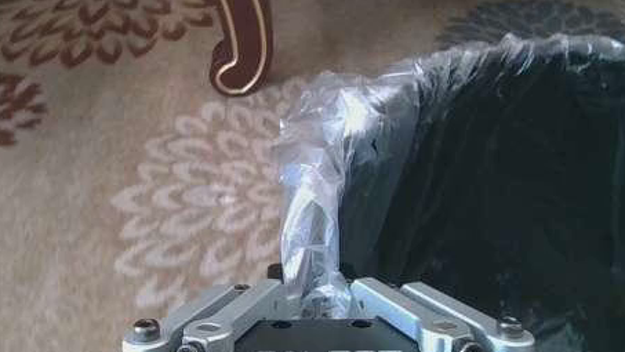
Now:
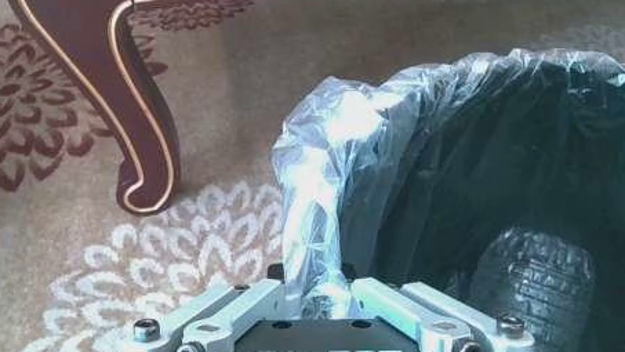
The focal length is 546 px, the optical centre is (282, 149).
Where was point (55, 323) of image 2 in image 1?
[148, 174]
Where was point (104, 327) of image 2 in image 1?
[192, 183]
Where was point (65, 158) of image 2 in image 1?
[160, 40]
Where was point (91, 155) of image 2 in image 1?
[184, 40]
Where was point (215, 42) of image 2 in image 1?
out of view
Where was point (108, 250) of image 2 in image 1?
[197, 121]
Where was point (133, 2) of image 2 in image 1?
out of view
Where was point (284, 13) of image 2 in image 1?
out of view
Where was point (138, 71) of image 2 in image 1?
out of view
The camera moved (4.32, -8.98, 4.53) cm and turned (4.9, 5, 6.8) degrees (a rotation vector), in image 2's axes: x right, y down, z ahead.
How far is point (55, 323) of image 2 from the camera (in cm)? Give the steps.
Match in image 1: (148, 174)
Lens distortion: small
Without the rotation = (148, 174) rotated by (-4.9, -5, -6.8) degrees = (102, 241)
Shift in y = 241 - 323 = -82 px
Pixels from centre = 241 - 149 = 92 px
Depth = (focal length * move down - pixels from centre * move ahead) / shift = (546 * (-8.98) - 92 * 4.53) / (-82) = (-4903.08 - 416.76) / (-82) = -5319.84 / (-82) = 64.9 cm
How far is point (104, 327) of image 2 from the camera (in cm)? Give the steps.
Match in image 1: (192, 183)
Lens distortion: small
Without the rotation = (192, 183) rotated by (-4.9, -5, -6.8) degrees = (149, 245)
Shift in y = 245 - 327 = -82 px
Pixels from centre = 245 - 149 = 96 px
Depth = (focal length * move down - pixels from centre * move ahead) / shift = (546 * (-8.98) - 96 * 4.53) / (-82) = (-4903.08 - 434.88) / (-82) = -5337.96 / (-82) = 65.1 cm
